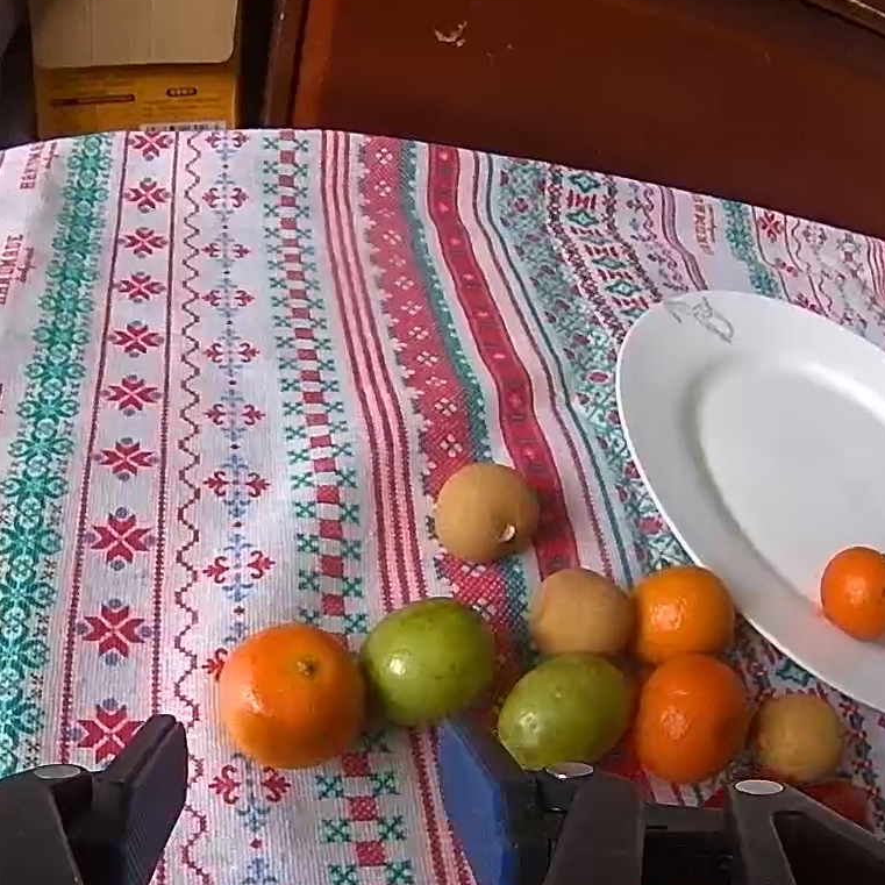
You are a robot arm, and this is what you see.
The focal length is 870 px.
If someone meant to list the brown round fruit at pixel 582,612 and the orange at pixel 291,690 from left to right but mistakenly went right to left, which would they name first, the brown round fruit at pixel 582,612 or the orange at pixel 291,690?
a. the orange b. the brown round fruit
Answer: b
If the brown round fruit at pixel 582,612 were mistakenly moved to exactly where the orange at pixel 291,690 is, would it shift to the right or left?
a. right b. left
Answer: b
